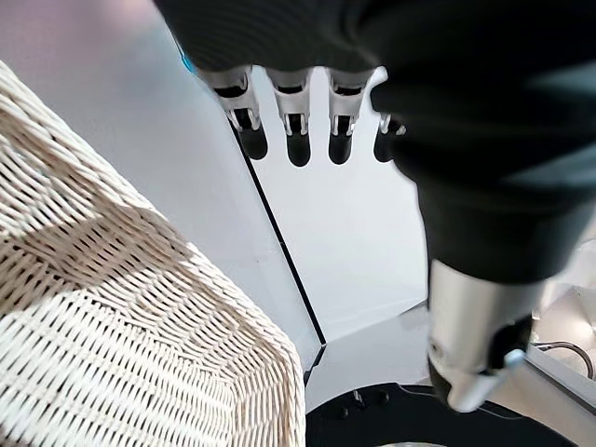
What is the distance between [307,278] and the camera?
155.8 cm

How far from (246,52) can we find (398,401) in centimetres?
37.2

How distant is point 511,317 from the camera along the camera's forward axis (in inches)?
2.49

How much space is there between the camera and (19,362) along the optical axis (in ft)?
0.439

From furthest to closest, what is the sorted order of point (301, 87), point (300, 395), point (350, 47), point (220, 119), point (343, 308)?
point (343, 308) > point (220, 119) > point (300, 395) > point (301, 87) > point (350, 47)

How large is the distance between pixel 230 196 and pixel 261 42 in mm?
1245

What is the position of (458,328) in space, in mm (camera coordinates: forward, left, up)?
(70, -37, -21)

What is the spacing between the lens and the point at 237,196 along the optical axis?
50.58 inches

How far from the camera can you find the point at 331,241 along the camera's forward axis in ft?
4.982

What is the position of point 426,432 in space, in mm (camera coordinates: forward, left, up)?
(303, -126, -200)

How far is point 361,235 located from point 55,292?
1.448 metres

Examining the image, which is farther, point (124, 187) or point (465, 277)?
point (124, 187)

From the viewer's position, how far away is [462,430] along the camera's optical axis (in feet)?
0.960

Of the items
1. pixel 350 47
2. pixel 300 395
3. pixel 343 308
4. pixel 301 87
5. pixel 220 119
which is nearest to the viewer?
pixel 350 47

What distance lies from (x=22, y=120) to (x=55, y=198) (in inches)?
1.41

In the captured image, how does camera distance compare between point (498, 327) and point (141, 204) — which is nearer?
point (498, 327)

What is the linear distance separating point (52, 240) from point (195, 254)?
0.068 m

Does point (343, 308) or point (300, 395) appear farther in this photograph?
point (343, 308)

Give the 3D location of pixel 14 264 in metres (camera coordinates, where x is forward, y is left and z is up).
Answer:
(0.144, 0.143, -0.012)

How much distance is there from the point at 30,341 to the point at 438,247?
0.185m

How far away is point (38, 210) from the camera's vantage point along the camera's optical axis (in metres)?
0.139

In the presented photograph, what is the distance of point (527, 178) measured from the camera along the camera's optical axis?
4.8cm

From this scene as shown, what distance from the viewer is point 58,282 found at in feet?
0.517
